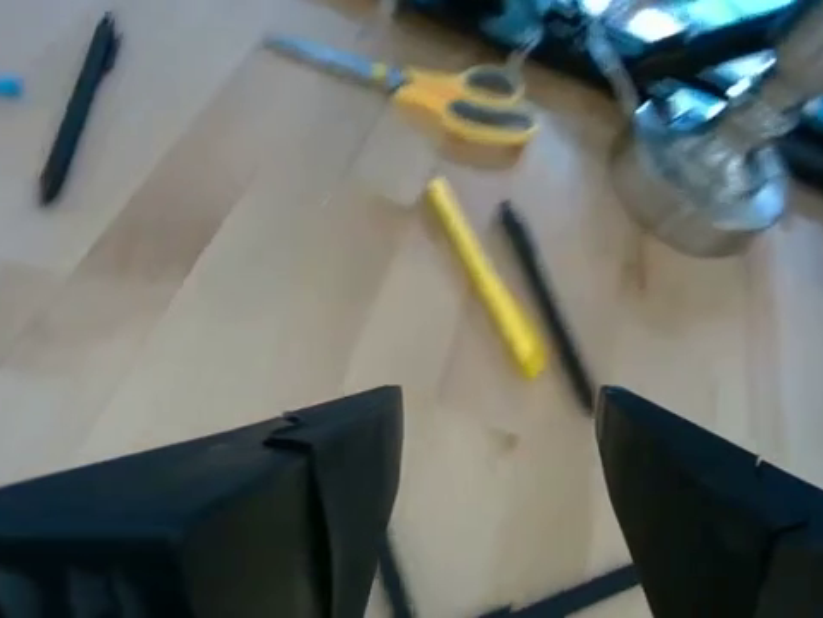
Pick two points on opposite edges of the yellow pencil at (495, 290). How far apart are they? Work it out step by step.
True span ≈ 13.7 cm
Endpoints: (433, 179), (540, 371)
Span in pixels = sqrt((540 - 433)^2 + (371 - 179)^2) = 220 px
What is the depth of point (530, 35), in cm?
43.0
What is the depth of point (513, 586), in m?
0.26
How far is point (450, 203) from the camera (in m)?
0.34
